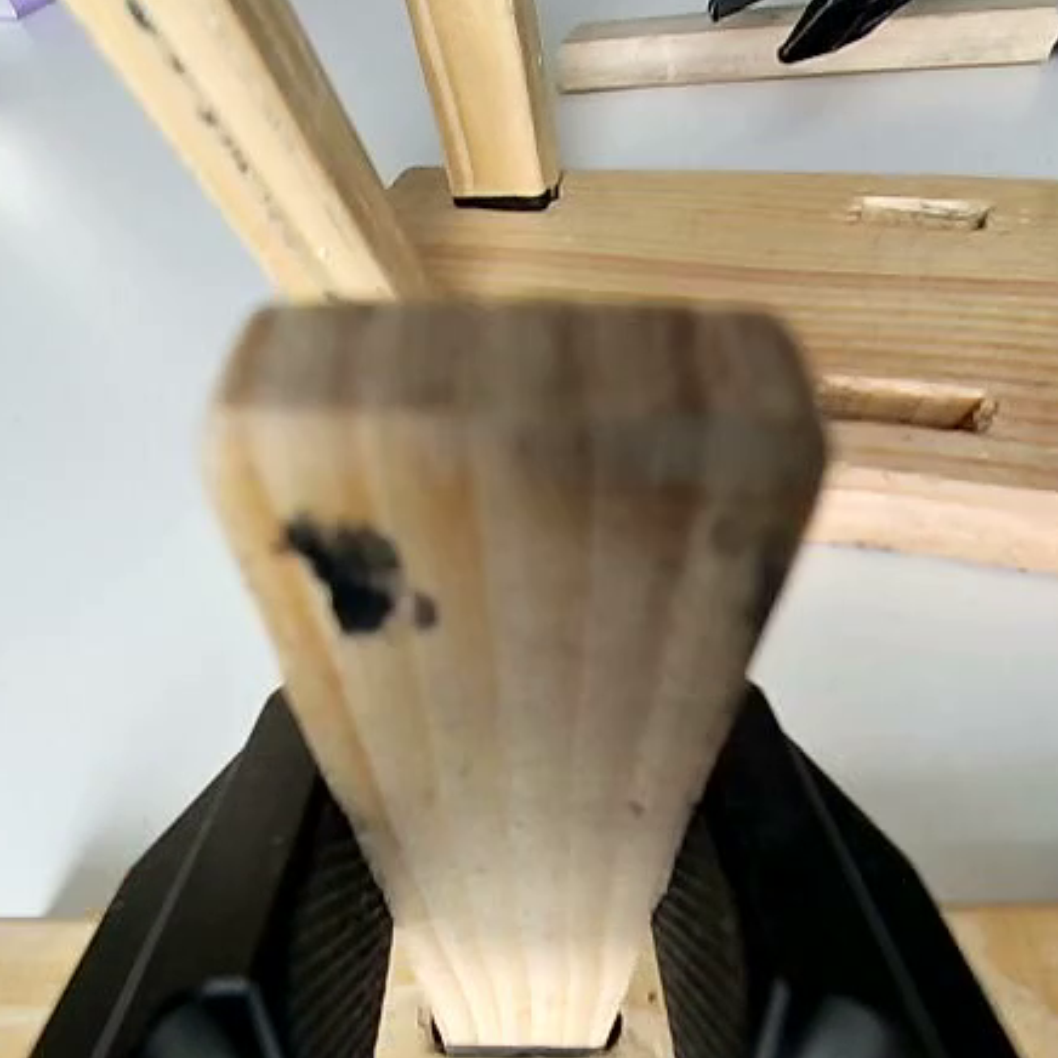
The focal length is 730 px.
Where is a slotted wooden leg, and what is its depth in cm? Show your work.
Location: (476, 23)
Opposite edges: (432, 97), (545, 77)
Apparent size = √((545 - 432)² + (97 - 77)²) = 115 px
True size ≈ 3.6 cm
Depth = focal length × true size / apparent size = 730 × 3.6 / 115 = 22.9 cm
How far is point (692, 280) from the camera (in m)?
0.22
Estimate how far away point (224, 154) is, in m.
0.14
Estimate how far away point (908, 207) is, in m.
0.22
